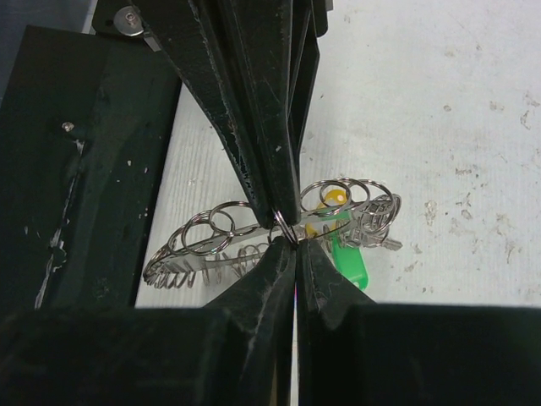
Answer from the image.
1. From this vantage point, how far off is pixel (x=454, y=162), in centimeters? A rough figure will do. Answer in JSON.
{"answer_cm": 31}
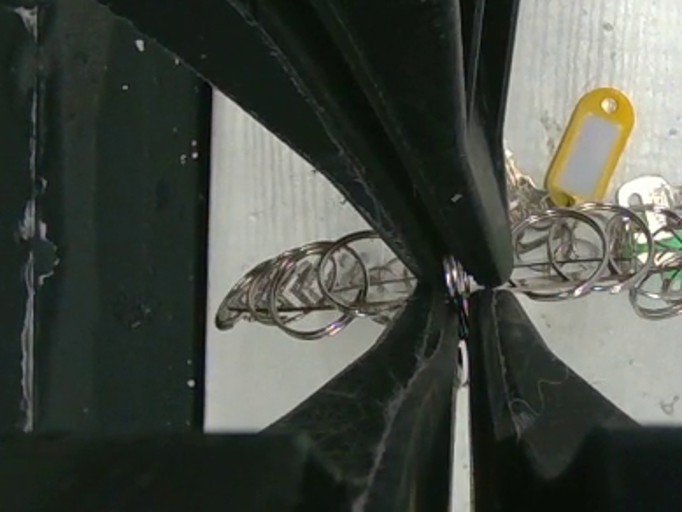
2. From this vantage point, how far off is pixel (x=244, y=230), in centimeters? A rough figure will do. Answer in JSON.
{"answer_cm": 30}
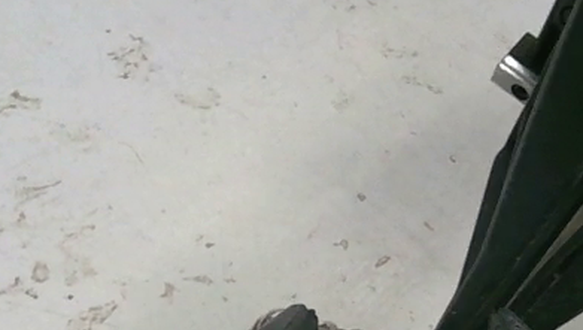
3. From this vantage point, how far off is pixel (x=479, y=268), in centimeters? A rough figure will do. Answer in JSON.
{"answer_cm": 14}
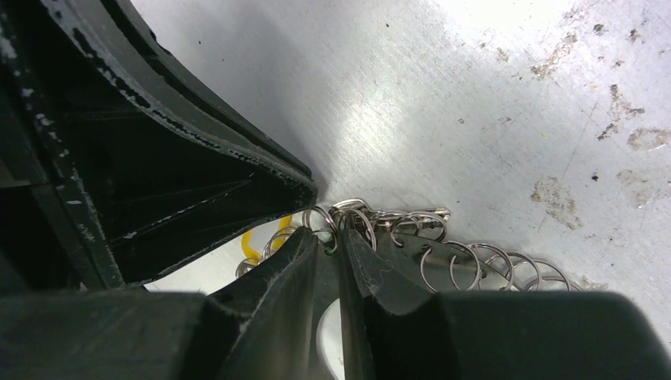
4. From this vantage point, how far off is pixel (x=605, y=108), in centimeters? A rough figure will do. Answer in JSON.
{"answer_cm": 11}
